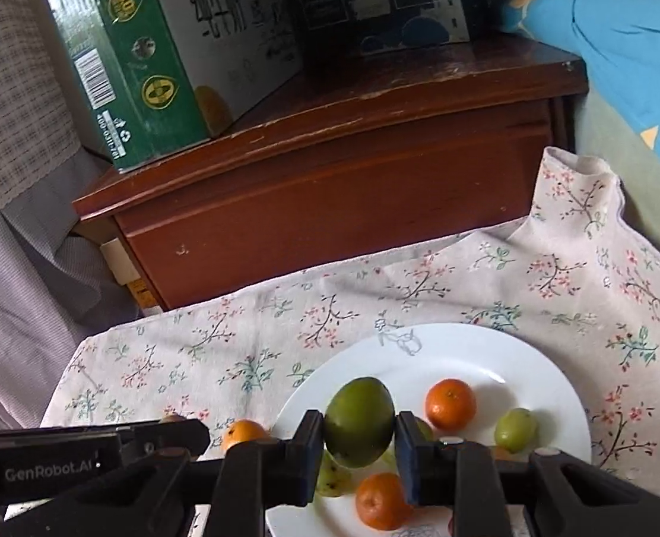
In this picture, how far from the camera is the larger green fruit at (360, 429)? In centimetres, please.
roughly 13 centimetres

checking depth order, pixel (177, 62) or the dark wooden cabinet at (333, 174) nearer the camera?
pixel (177, 62)

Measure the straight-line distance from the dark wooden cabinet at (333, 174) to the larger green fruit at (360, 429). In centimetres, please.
roughly 28 centimetres

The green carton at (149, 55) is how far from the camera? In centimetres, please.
roughly 31 centimetres

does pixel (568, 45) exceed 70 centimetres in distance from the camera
no

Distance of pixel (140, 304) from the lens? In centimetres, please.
roughly 66 centimetres

